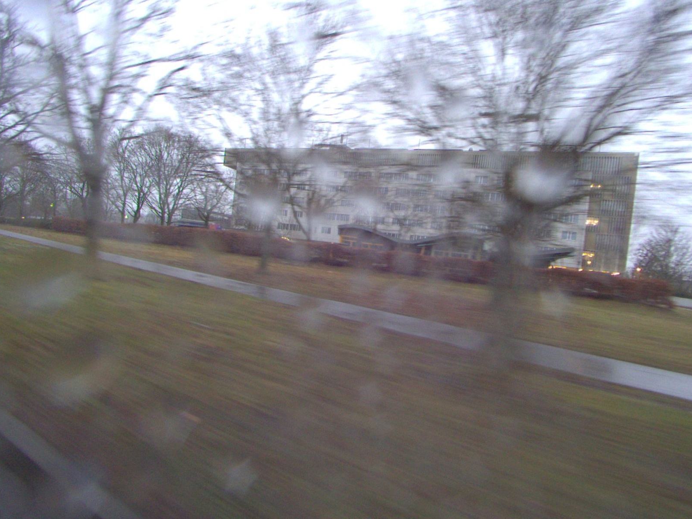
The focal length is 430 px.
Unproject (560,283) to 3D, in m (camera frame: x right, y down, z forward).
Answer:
(15.77, 1.72, 30.40)

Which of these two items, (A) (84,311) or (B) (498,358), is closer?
(B) (498,358)

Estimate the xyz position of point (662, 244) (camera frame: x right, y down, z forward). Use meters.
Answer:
(44.98, -2.12, 58.10)

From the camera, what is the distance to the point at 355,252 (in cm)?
3788

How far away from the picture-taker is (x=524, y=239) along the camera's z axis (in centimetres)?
523

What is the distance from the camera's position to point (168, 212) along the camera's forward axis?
53.6m

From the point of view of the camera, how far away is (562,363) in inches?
270

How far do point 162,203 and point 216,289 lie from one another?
4481 centimetres

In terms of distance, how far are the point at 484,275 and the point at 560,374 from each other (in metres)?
28.8

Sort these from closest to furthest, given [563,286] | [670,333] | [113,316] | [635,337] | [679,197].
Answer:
[113,316] → [679,197] → [635,337] → [670,333] → [563,286]

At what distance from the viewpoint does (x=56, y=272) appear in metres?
11.8

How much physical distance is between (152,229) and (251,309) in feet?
144

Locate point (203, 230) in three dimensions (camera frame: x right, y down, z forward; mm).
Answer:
(-14614, -2833, 45194)

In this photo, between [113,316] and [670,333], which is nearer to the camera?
[113,316]

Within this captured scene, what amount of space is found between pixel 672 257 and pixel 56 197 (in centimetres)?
8819

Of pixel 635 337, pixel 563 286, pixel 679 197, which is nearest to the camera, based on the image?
pixel 679 197

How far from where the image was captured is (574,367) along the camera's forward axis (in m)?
6.67

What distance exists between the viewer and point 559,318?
626 inches

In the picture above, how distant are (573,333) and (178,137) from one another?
11.7 metres

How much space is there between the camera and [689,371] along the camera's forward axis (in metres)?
7.21

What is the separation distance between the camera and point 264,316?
849 centimetres

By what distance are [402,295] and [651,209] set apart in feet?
31.8

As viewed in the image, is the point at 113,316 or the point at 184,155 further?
the point at 184,155
